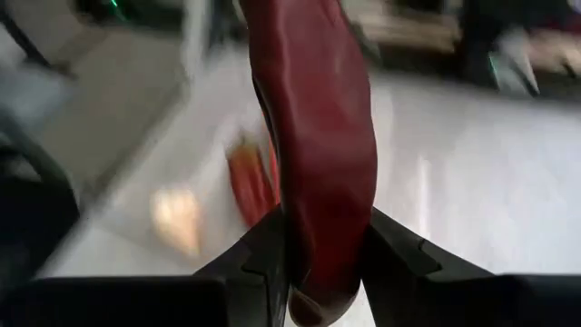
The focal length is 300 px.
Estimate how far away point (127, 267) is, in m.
0.25
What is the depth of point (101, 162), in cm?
108.5
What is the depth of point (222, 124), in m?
0.34
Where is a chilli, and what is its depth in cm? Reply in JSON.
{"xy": [318, 259], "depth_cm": 7.9}
